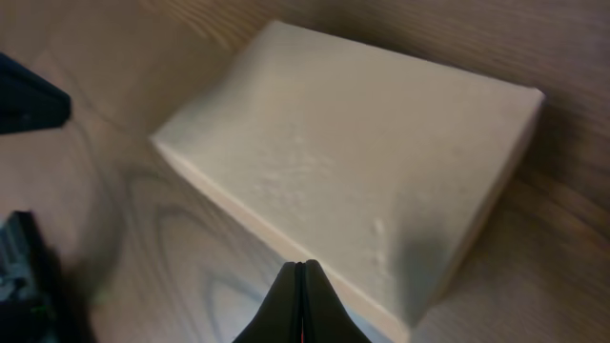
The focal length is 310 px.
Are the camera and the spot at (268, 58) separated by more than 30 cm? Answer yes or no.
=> No.
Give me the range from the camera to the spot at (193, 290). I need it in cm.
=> 32.1 cm.
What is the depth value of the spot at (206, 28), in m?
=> 0.454 m.
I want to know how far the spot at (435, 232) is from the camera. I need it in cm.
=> 15.1 cm.
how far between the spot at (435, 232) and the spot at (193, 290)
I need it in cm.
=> 26.3 cm.
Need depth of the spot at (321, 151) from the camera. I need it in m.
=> 0.186 m.
